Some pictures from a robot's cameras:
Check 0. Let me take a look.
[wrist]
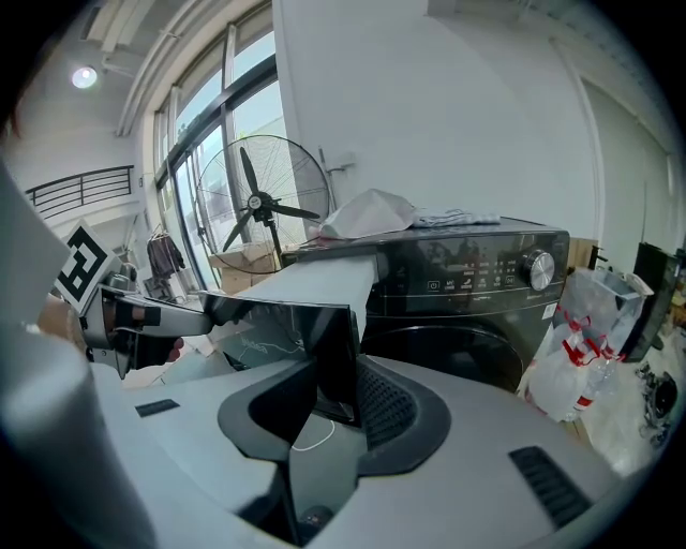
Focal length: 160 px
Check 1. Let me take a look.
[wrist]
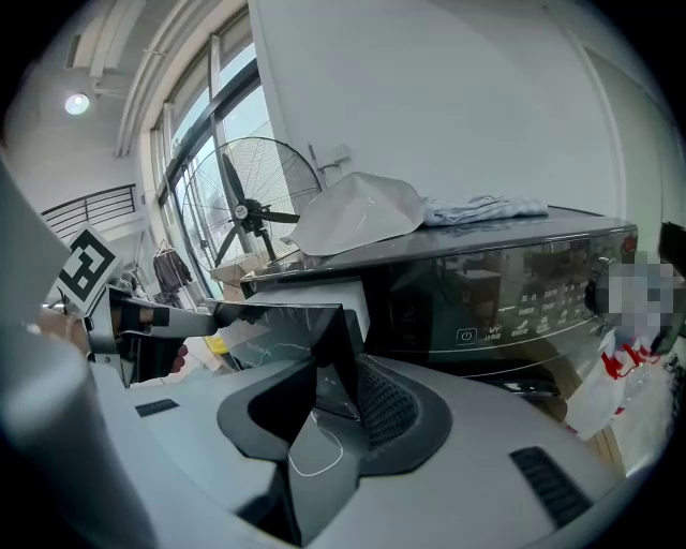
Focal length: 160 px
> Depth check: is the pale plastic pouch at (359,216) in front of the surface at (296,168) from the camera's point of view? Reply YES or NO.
YES.
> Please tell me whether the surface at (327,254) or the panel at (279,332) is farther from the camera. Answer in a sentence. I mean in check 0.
Ranking the surface at (327,254) and the panel at (279,332) by depth, the farther comes out as the surface at (327,254).
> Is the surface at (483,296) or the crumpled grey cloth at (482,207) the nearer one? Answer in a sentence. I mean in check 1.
Between the surface at (483,296) and the crumpled grey cloth at (482,207), the one more in the foreground is the surface at (483,296).
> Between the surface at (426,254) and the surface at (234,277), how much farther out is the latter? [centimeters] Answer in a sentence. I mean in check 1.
From the camera, the surface at (234,277) is more distant than the surface at (426,254) by 93.5 cm.
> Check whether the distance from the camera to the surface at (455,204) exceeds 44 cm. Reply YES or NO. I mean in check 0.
YES.
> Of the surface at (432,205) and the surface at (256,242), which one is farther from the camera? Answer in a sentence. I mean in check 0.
Measured from the camera, the farther of the surface at (256,242) and the surface at (432,205) is the surface at (256,242).
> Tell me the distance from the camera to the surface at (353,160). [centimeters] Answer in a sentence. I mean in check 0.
The surface at (353,160) has a depth from the camera of 81.9 cm.
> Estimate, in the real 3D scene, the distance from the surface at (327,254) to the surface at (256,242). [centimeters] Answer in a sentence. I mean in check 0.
As the crow flies, the surface at (327,254) to the surface at (256,242) is 120.5 cm.
